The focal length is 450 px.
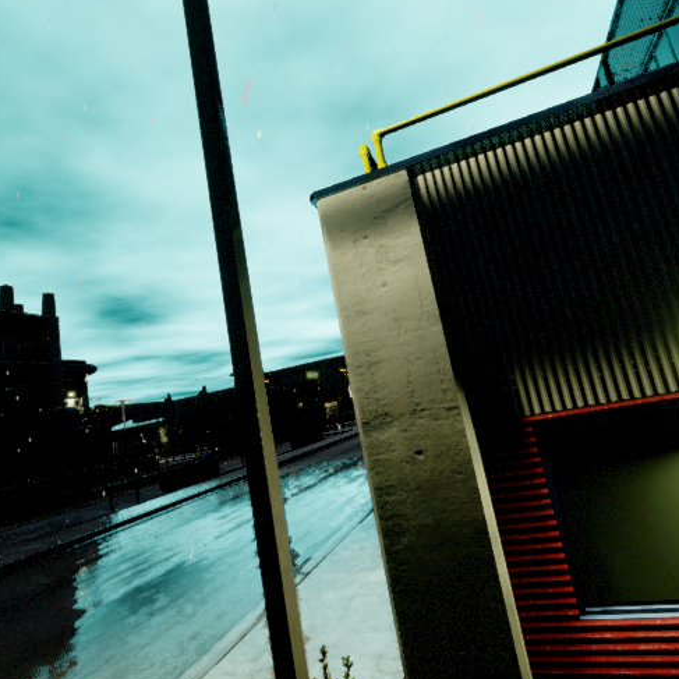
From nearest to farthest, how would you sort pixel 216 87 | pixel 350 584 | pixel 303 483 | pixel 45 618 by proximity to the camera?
1. pixel 216 87
2. pixel 350 584
3. pixel 45 618
4. pixel 303 483

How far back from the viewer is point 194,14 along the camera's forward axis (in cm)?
413

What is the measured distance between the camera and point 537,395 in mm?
3746

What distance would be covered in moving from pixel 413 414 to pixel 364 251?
1563mm

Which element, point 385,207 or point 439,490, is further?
point 385,207

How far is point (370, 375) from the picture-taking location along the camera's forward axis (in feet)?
13.3

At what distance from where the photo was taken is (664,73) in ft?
10.9

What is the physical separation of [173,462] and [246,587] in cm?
5769

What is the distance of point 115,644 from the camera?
25.4 feet

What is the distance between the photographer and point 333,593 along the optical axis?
7304mm

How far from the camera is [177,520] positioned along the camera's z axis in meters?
18.0

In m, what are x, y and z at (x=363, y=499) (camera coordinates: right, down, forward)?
(0.82, 5.28, 15.08)

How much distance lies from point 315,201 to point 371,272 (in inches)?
38.1

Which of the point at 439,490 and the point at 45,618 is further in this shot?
the point at 45,618

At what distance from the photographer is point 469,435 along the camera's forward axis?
12.3 feet

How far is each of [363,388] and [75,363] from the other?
64.4 meters

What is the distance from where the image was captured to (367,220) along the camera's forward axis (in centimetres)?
419

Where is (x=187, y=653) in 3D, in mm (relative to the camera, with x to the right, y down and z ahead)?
(-2237, 4627, 6914)

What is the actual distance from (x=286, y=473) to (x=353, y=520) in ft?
51.0

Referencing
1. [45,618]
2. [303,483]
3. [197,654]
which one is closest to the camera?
[197,654]

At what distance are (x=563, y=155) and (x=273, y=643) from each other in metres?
4.56

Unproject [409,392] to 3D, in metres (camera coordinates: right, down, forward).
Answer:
(0.62, 0.45, 3.93)

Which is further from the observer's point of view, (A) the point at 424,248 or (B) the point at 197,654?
(B) the point at 197,654
